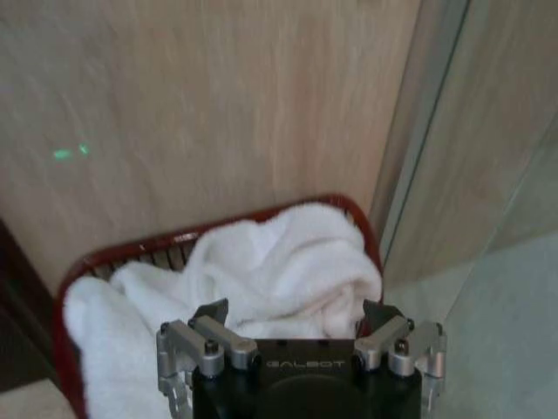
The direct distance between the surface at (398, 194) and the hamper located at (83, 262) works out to forty-six centimetres.
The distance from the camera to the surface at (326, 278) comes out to thirty-three centimetres.
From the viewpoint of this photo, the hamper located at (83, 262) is thirty-six centimetres away.
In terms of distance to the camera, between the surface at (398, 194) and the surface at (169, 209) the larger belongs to the surface at (398, 194).
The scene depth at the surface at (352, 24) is thirty-four centimetres.
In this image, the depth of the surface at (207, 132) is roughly thirty-five centimetres.
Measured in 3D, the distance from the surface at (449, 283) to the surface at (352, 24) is thirty centimetres.
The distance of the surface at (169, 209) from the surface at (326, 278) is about twenty-two centimetres.
